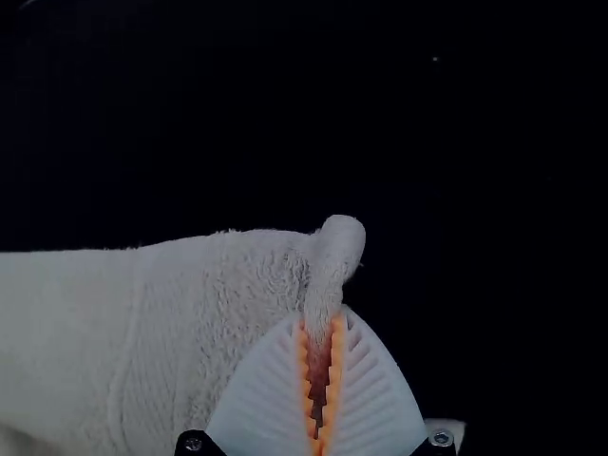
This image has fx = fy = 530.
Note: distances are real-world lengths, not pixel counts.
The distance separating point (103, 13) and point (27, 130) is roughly 16.5 cm.
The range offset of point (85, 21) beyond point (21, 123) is 7.2 cm.
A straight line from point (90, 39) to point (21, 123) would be 11.0 cm long.
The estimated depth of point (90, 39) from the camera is 44.3 cm.
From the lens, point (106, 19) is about 45.6 cm away.
